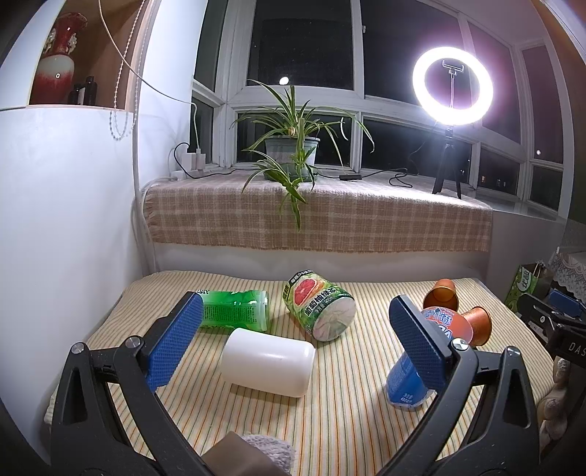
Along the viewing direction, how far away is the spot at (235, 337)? 22.8 cm
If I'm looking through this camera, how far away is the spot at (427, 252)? 49.7 cm
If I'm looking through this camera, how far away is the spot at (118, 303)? 34.0 cm
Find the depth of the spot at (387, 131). 112.0 cm
